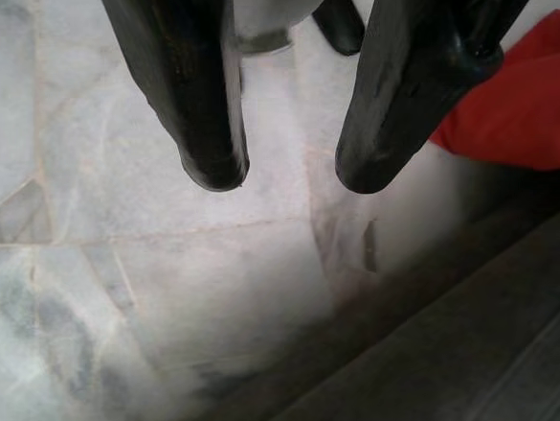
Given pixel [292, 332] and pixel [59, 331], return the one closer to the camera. pixel [59, 331]
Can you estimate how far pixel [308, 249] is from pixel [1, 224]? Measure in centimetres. 48.4
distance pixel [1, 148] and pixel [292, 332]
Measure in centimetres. 55.4
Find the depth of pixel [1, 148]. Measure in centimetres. 55.7
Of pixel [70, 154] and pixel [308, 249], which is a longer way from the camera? pixel [308, 249]
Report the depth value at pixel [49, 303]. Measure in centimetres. 59.5
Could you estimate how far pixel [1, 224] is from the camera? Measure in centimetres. 56.9
